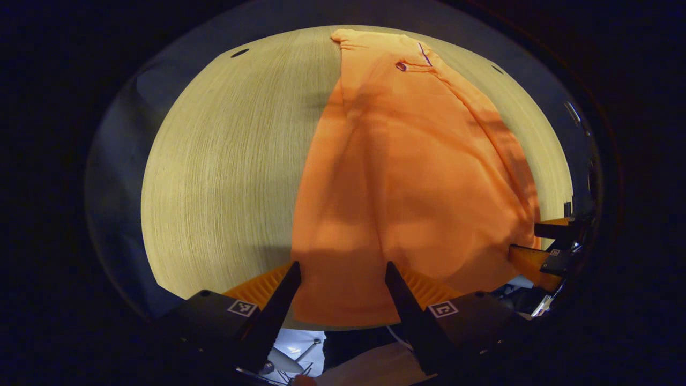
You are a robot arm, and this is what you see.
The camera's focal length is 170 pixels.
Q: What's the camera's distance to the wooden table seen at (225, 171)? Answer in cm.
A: 15.9 centimetres or so.
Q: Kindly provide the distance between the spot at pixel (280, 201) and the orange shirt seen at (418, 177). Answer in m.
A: It's about 0.133 metres.
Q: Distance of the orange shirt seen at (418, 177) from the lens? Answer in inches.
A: Roughly 5.9 inches.
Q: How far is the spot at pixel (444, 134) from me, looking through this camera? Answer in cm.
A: 15.5 centimetres from the camera.
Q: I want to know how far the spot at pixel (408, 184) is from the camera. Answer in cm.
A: The camera is 15.1 centimetres from the spot at pixel (408, 184).
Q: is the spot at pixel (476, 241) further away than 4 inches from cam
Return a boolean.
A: true
